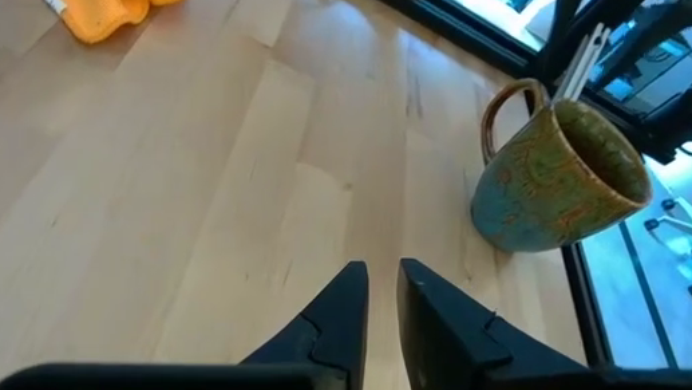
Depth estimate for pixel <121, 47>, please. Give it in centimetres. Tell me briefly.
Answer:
About 31 cm from the camera.
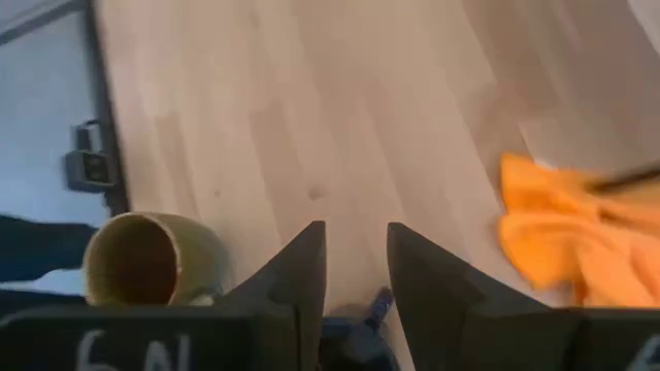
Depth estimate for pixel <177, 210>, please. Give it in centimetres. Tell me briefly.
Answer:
About 44 cm from the camera.
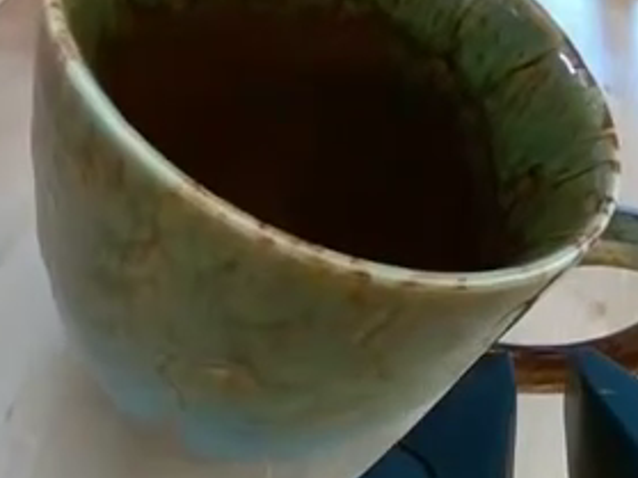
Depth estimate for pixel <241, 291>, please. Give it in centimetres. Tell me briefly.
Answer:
About 10 cm from the camera.
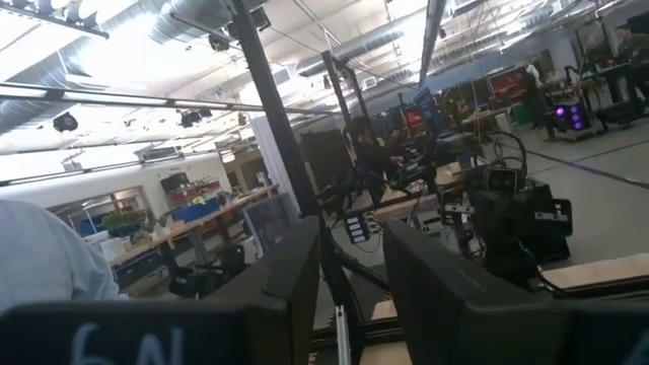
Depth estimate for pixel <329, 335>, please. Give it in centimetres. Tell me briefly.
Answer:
About 84 cm from the camera.
